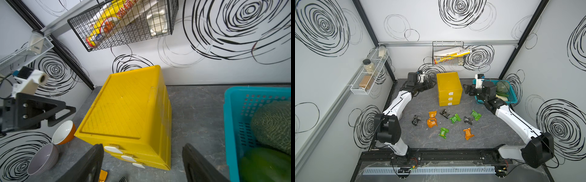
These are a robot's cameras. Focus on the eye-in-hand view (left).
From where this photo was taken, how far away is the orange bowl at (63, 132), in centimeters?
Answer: Roughly 55.3 cm.
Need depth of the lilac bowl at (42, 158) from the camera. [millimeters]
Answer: I'd estimate 481 mm.
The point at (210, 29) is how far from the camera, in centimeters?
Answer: I'd say 34.2 cm.
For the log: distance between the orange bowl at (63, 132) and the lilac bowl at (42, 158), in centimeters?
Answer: Roughly 12.1 cm in a straight line.
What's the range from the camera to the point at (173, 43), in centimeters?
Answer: Approximately 41.5 cm.
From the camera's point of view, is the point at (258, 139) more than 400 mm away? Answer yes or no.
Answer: No.
